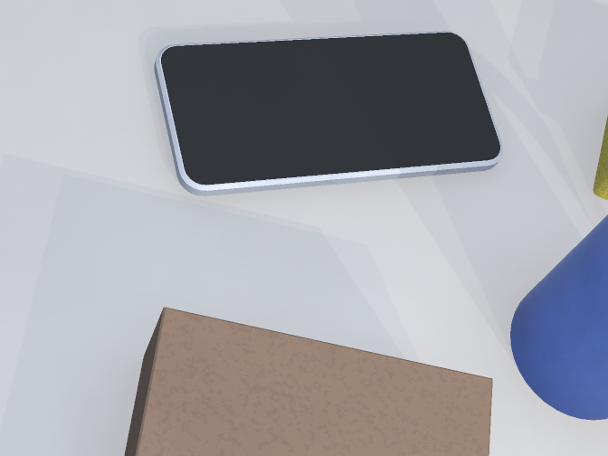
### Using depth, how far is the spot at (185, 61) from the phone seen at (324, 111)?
Approx. 6.6 cm

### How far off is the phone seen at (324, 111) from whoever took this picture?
Approx. 57.2 cm

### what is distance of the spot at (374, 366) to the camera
Approx. 47.2 cm

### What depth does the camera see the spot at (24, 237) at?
Approx. 51.6 cm

